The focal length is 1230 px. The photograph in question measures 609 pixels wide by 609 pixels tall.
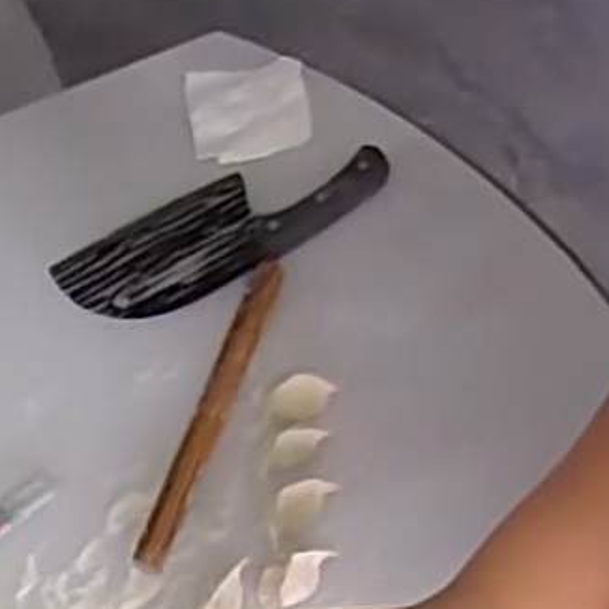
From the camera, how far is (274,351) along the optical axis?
0.851 metres

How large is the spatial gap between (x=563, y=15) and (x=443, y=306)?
4.273ft

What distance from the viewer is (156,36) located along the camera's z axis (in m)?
2.125

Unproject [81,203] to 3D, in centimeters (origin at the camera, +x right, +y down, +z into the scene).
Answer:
(-17.3, -7.8, 98.0)

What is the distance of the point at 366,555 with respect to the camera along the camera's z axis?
774 millimetres

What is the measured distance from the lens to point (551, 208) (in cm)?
190.5

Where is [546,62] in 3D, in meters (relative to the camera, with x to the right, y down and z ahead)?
(0.396, -0.394, 2.033)

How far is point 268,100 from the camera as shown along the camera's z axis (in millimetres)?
989

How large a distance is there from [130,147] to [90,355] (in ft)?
0.643

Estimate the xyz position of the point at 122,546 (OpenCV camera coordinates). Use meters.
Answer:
(-0.118, 0.158, 0.800)

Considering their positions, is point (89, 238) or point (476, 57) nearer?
point (89, 238)

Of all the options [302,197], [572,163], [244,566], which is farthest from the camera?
[572,163]

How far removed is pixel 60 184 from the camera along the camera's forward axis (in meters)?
0.983

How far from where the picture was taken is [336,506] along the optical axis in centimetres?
79.1

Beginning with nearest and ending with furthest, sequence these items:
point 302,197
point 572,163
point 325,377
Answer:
point 325,377, point 302,197, point 572,163

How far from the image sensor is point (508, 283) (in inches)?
35.19

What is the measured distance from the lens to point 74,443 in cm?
84.7

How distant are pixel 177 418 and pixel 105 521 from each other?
3.35 inches

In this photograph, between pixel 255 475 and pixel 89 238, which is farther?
pixel 89 238

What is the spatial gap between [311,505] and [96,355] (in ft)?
0.653

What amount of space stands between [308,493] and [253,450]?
0.055m

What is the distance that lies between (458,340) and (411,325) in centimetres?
3.5

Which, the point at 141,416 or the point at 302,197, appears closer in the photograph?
the point at 141,416
